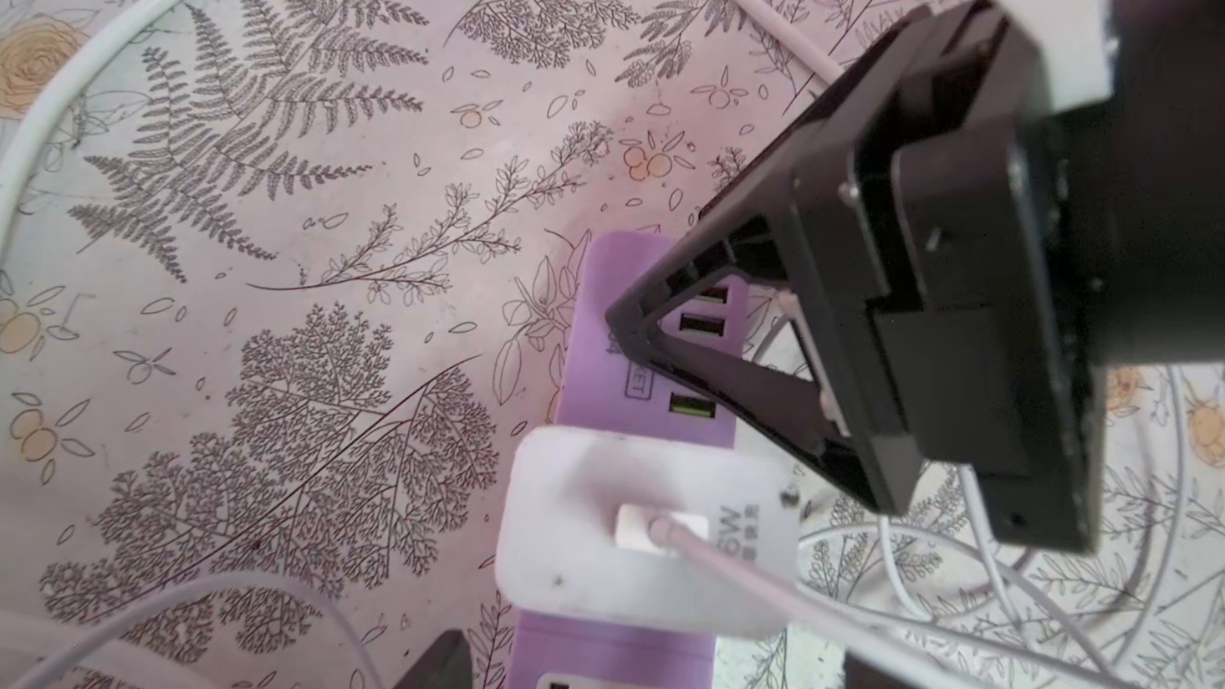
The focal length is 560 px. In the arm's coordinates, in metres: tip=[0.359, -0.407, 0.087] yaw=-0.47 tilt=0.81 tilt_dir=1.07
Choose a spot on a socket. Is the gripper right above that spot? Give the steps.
Socket: at (613, 650)
Where the gripper would land: (655, 626)
Offset right in the picture ≈ -0.010 m
Offset up in the picture ≈ -0.004 m
Picture right, in the arm's axes = (cos(yaw), sin(yaw)) = (cos(-0.47), sin(-0.47)) = (0.892, -0.453)
Picture up, in the arm's axes = (-sin(yaw), cos(yaw)) = (0.453, 0.892)
Move = offset right · picture right + offset up · picture up = -0.010 · (0.892, -0.453) + (-0.004) · (0.453, 0.892) = (-0.011, 0.001) m
Target = tip + move = (0.359, -0.407) + (-0.011, 0.001) = (0.348, -0.406) m
Distance to move = √((-0.011)² + 0.001²) = 0.011 m
Lined up (within 0.02 m)? 0.011 < 0.02, so yes
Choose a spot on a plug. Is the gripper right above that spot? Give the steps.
Plug: at (578, 558)
Where the gripper would land: (655, 626)
Offset right in the picture ≈ -0.014 m
Offset up in the picture ≈ 0.015 m
Picture right, in the arm's axes = (cos(yaw), sin(yaw)) = (cos(-0.47), sin(-0.47)) = (0.892, -0.453)
Picture up, in the arm's axes = (-sin(yaw), cos(yaw)) = (0.453, 0.892)
Move = offset right · picture right + offset up · picture up = -0.014 · (0.892, -0.453) + 0.015 · (0.453, 0.892) = (-0.006, 0.020) m
Target = tip + move = (0.359, -0.407) + (-0.006, 0.020) = (0.353, -0.387) m
Distance to move = √((-0.006)² + 0.020²) = 0.021 m
Lined up (within 0.02 m)? 0.021 ≥ 0.02, so no
